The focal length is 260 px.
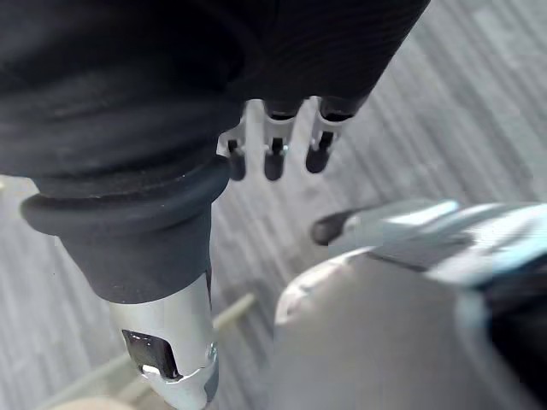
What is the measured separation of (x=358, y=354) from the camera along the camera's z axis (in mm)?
121

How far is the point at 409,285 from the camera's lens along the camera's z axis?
5.09 inches

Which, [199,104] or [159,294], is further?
[159,294]

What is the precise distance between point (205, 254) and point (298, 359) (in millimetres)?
134

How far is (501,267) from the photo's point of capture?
0.114 meters

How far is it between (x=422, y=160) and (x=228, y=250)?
0.506 meters

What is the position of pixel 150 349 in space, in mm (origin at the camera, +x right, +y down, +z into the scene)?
(-34, 40, 78)

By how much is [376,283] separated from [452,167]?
0.511m

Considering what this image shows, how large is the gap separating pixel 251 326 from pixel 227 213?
304 mm

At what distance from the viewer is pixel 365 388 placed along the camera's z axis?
4.18 inches

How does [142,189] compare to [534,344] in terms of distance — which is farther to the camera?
[534,344]

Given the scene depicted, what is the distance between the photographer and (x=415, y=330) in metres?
0.108

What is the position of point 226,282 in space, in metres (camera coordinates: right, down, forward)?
(-0.105, 0.182, 0.700)

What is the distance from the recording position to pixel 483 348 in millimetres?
90

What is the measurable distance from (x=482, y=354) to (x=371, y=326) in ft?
0.148

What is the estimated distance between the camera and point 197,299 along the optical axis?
0.077 m

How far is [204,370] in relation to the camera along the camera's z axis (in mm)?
116

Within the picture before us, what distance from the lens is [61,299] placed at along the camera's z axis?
2.899 feet

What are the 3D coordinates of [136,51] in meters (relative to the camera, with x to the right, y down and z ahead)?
(-0.018, -0.023, 0.036)

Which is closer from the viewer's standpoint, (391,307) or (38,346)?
(391,307)

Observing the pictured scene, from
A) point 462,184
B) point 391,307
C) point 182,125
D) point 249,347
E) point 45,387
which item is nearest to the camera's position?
point 182,125

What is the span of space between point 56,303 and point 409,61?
1.258m

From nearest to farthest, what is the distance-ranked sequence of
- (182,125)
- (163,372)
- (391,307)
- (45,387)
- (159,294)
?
(182,125)
(159,294)
(163,372)
(391,307)
(45,387)
